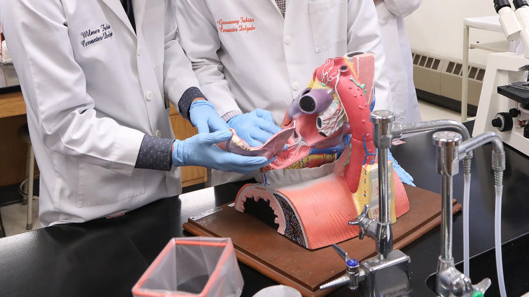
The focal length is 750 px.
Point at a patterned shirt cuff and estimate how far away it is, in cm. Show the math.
Position in the image: (155, 153)
Endpoints: (134, 166), (174, 141)
Size in the image = √((174 - 134)² + (166 - 141)²) = 47 px
Actual size ≈ 9.6 cm
Distance = focal length × actual size / size in the image = 750 × 9.6 / 47 = 153.2 cm
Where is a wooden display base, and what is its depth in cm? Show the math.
Position in the image: (308, 260)
Endpoints: (185, 229), (461, 208)
Size in the image = √((461 - 185)² + (229 - 208)²) = 277 px
Actual size ≈ 52.8 cm
Distance = focal length × actual size / size in the image = 750 × 52.8 / 277 = 143.0 cm
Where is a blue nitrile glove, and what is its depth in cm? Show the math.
Position in the image: (214, 153)
Endpoints: (174, 146), (269, 162)
Size in the image = √((269 - 174)² + (162 - 146)²) = 96 px
Actual size ≈ 19.3 cm
Distance = focal length × actual size / size in the image = 750 × 19.3 / 96 = 150.8 cm
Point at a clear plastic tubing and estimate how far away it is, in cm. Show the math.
Position in the image: (466, 218)
Endpoints: (466, 159), (466, 275)
Size in the image = 275 - 159 = 116 px
Actual size ≈ 19.0 cm
Distance = focal length × actual size / size in the image = 750 × 19.0 / 116 = 122.8 cm
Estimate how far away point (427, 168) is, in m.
1.753
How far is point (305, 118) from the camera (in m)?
1.516
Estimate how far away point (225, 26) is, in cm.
172.8
